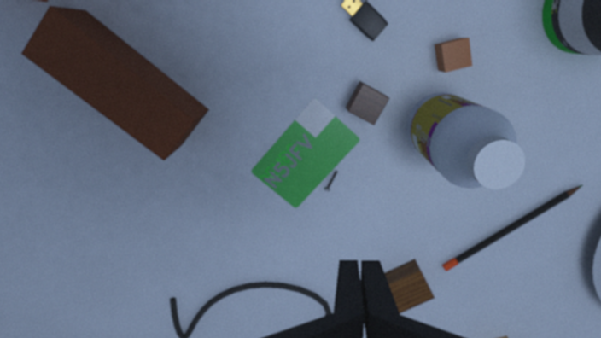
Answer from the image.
What's the hand-relative offset to the block @ 366,102? -> 0.8 in to the right, 0.9 in up and 9.4 in forward in the hand's frame.
how much to move the arm left or right and up or down so it lines up with the point at 212,3 -> Shift it 4.0 in to the left and 3.8 in up.
I need to line up with the block @ 114,79. How far sideways? -> It comes to 6.4 in to the left.
How far ahead of the fingertips is the bottle @ 465,142, measured along the gripper's pointing direction? -> Close to 6.2 in.
Is my end effector aligned on the USB stick @ 365,18 inside 2 in? Yes or no? -> No
I need the distance between the fingertips and the block @ 408,286. -> Estimated at 11.4 in.
If we only count the gripper's forward direction, how far is the card @ 306,154 from the fingertips? -> Still 10.2 in.
Looking at the wrist feed, should the fingers be moved up or down to point at the cube @ 453,55? -> Shift up.
